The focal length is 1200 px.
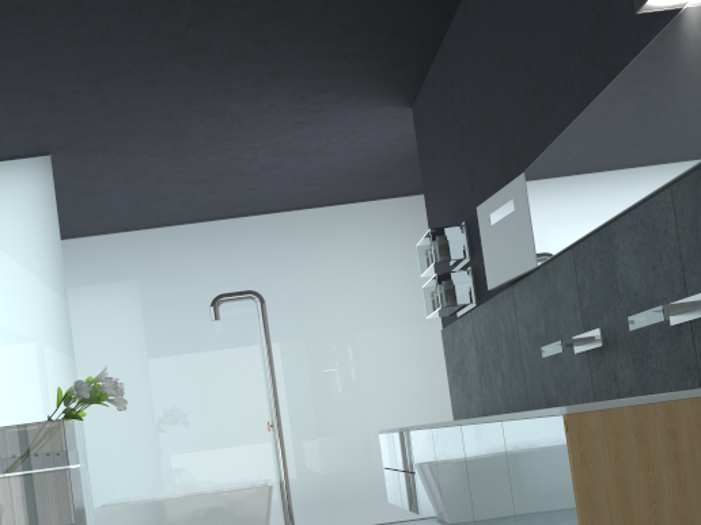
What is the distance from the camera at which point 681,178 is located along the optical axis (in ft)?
15.1

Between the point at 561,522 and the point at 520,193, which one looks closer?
the point at 561,522

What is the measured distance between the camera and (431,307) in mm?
9317

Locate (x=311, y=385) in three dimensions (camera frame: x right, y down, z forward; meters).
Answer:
(-0.45, 1.44, 13.94)

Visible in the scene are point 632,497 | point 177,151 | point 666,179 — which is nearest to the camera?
point 632,497

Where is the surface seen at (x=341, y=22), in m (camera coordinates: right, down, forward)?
(-0.07, -1.58, 8.15)

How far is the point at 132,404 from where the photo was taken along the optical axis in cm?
1375

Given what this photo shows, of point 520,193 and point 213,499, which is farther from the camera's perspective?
point 213,499

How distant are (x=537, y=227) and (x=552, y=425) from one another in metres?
2.86

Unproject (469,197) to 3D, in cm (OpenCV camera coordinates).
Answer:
(82, -45, 855)

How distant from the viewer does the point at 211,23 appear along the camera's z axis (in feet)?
25.6

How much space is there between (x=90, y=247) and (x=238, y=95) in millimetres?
5180

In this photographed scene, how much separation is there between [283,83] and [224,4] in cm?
181

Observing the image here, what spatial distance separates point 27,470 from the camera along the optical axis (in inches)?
357

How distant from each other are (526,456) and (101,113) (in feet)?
19.5

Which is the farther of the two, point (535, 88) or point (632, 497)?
point (535, 88)

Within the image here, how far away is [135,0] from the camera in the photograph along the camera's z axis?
722 centimetres

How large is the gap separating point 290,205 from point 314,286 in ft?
3.25

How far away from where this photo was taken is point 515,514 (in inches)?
181

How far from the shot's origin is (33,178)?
33.5 ft

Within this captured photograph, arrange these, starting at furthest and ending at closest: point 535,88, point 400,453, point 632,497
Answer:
1. point 400,453
2. point 535,88
3. point 632,497

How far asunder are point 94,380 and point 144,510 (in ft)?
10.9

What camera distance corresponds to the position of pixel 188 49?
323 inches
